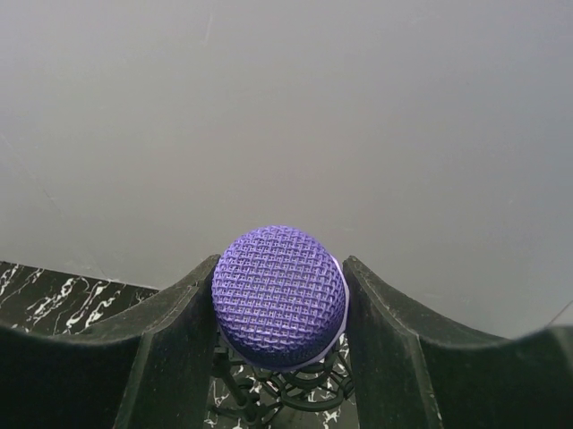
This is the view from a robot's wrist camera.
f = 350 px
Question: Between the surface at (497, 275) and the surface at (107, 250), which is further from where the shot was taken?
Answer: The surface at (107, 250)

Question: How far away does the surface at (384, 47) sit from the point where this was shot in cm? Roughly is fine.
Answer: 29 centimetres

Question: How far into the scene is the surface at (192, 237), counting from the camera in cm? Roughly is fine.
Answer: 56 centimetres

Question: please estimate depth for the surface at (204, 102)
In cm, please. Roughly is fine.
Answer: 37 centimetres

Question: Give me the range from the camera to the surface at (518, 63). In cm, please. Roughly is fine.
Answer: 28 centimetres

Question: So how far away from us is the surface at (510, 22) in this picture in cm? Roughly is fine.
Answer: 26 centimetres

